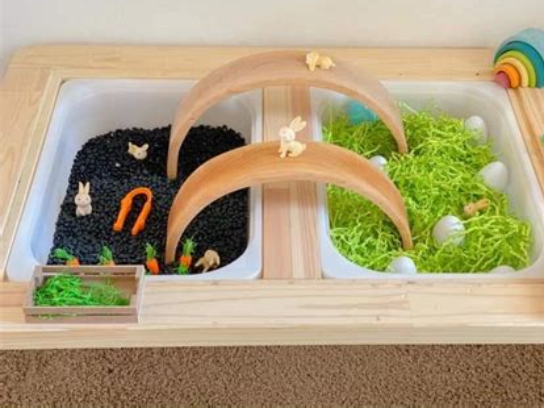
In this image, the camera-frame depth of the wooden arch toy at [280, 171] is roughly 153 cm.
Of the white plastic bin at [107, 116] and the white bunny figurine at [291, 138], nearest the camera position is the white bunny figurine.
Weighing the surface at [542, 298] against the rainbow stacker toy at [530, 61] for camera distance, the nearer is the surface at [542, 298].
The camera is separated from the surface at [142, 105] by 181 cm.
